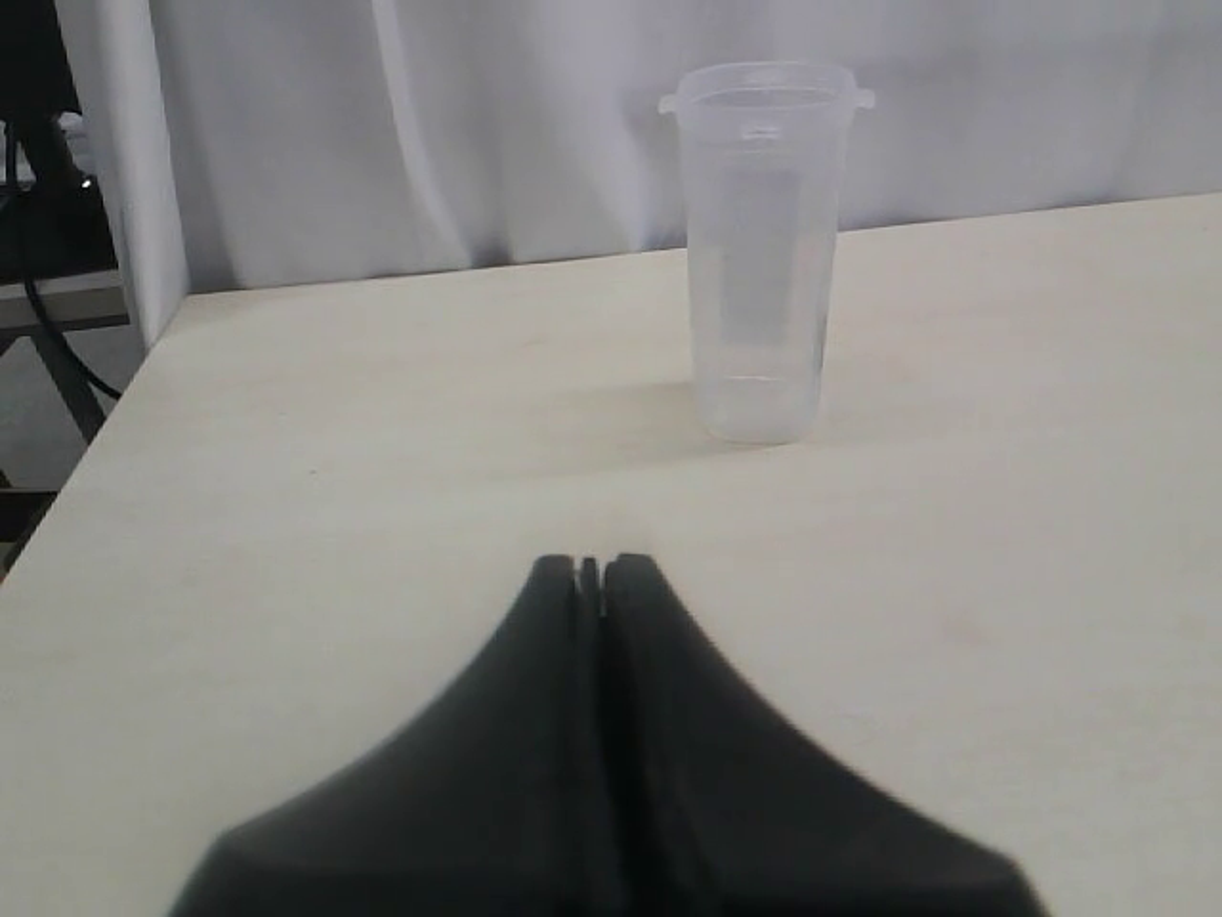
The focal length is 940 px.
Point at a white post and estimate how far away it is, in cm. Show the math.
Position in the image: (125, 153)
Edge pixels: (97, 176), (171, 159)
Size in pixels = √((171 - 97)² + (176 - 159)²) = 76 px
Real size ≈ 4.6 cm
Distance from the camera = focal length × real size / size in pixels = 940 × 4.6 / 76 = 56.9 cm
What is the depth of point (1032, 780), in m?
0.30
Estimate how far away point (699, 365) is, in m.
0.47
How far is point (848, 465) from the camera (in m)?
0.45
